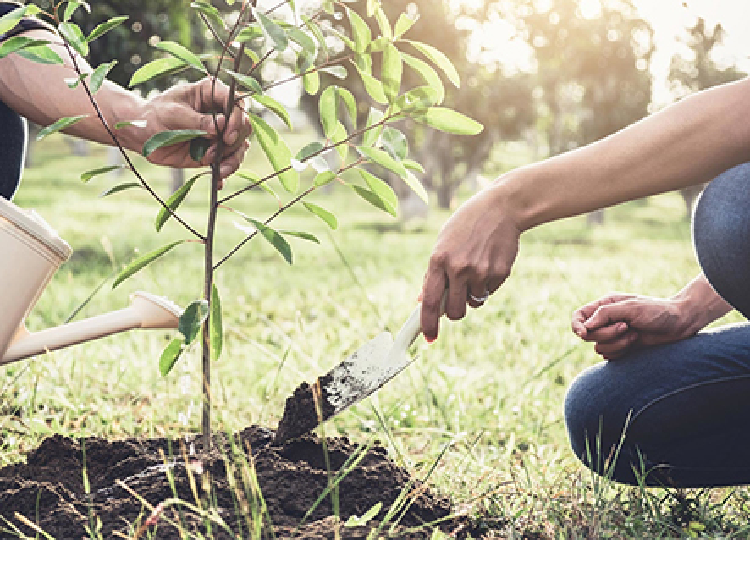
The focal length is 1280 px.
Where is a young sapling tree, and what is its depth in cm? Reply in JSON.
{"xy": [248, 73], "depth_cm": 102.1}
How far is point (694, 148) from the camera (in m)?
0.97
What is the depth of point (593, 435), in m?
1.17
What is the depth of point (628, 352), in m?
1.18
